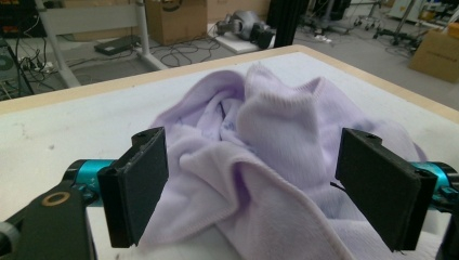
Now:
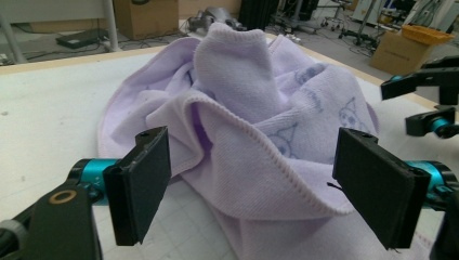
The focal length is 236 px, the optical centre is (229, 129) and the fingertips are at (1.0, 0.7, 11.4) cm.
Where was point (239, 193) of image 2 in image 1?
out of view
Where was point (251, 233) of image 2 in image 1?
out of view
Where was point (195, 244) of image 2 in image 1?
out of view
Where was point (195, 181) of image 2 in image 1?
[229, 232]
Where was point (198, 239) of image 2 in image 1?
out of view
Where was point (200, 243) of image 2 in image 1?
out of view
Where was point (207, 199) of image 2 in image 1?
[241, 254]
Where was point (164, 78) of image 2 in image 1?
[196, 110]
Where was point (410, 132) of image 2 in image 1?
out of view
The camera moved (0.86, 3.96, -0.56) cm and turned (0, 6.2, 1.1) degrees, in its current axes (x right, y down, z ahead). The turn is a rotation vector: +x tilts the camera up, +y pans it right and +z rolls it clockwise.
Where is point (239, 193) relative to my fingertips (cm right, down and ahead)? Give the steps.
Match in image 1: out of view, so can't triangulate
Depth by eye ≈ 12.6 cm
Right of the camera = (x - centre x) * depth / focal length = (239 - 229) * 12.6 / 236 = 0.5 cm
Down from the camera = (y - centre y) * depth / focal length = (193 - 129) * 12.6 / 236 = 3.4 cm
From the fingertips = (right, down, depth) - fingertips = (0.5, 3.4, 12.6) - (1.0, 0.7, 11.4) = (-0.5, 2.7, 1.2) cm
Between the fingers? no
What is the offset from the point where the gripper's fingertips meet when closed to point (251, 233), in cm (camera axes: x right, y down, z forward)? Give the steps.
Match in image 1: out of view, so can't triangulate
Depth by eye ≈ 14.9 cm
Right of the camera = (x - centre x) * depth / focal length = (251 - 229) * 14.9 / 236 = 1.4 cm
Down from the camera = (y - centre y) * depth / focal length = (233 - 129) * 14.9 / 236 = 6.6 cm
From the fingertips = (right, down, depth) - fingertips = (1.4, 6.6, 14.9) - (1.0, 0.7, 11.4) = (0.4, 5.9, 3.5) cm
Between the fingers? no
